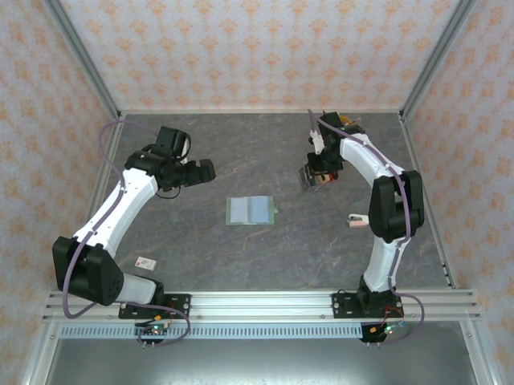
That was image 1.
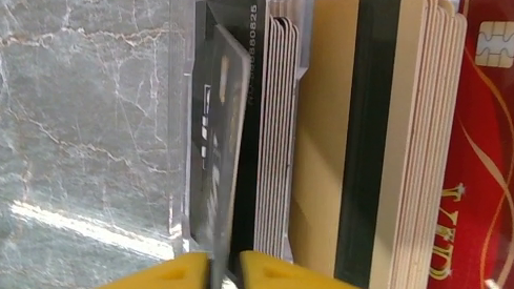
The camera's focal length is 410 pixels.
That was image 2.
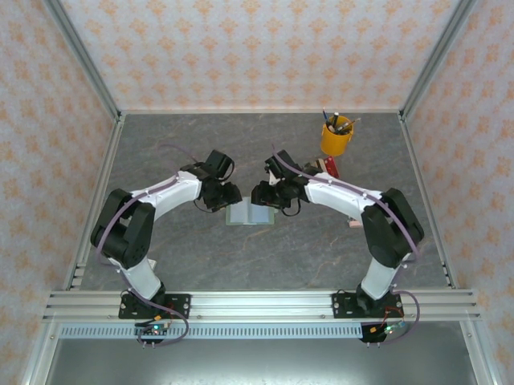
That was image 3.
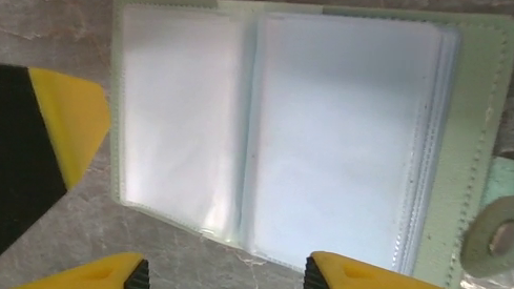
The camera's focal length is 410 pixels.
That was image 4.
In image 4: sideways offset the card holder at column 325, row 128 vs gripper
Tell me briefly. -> 35 millimeters to the right, more or less.
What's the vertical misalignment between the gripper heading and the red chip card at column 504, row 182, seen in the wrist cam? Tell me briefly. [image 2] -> 14 millimeters up relative to the gripper axis.
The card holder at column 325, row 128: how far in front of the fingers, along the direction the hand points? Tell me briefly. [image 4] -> Approximately 58 millimeters.
